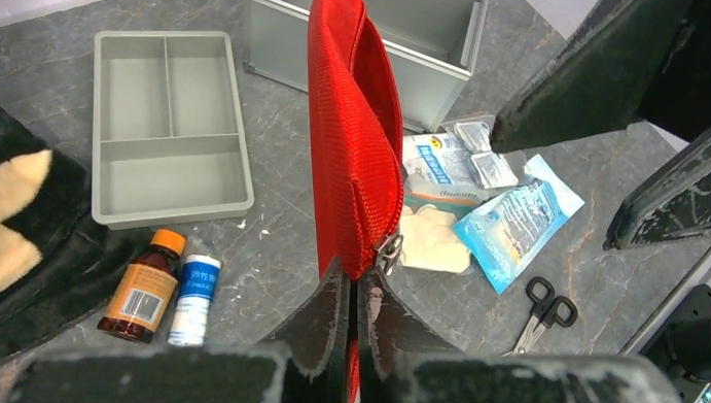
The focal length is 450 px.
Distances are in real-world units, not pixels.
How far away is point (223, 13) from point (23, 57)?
0.23 metres

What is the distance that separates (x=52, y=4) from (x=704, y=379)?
2.842ft

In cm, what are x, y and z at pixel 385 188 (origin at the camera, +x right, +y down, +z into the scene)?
(0.8, -0.4, 12.0)

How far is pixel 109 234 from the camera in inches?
16.65

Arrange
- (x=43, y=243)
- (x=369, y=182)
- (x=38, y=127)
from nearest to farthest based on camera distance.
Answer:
(x=369, y=182)
(x=43, y=243)
(x=38, y=127)

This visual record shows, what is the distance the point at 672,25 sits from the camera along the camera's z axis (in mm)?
142

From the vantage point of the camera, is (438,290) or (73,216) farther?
(438,290)

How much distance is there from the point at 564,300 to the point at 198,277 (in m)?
0.40

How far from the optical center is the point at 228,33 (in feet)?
1.89

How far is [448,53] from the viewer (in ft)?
2.07

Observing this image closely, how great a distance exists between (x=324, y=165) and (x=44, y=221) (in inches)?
13.88

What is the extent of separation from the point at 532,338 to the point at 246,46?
459 mm

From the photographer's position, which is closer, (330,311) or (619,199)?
(330,311)

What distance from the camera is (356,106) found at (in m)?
0.13

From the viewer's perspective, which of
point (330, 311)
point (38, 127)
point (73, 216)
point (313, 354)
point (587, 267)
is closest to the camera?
point (313, 354)

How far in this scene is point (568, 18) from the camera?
728 mm

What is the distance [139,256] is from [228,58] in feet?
0.81

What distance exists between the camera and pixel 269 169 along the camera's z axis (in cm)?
50.1

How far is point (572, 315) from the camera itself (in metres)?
0.50

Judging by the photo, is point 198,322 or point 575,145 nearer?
point 198,322

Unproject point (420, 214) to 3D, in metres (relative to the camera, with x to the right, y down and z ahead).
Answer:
(0.074, 0.015, 0.505)

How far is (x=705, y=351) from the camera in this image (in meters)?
0.46

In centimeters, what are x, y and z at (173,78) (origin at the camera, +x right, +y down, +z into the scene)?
(-21.3, -14.3, 52.3)
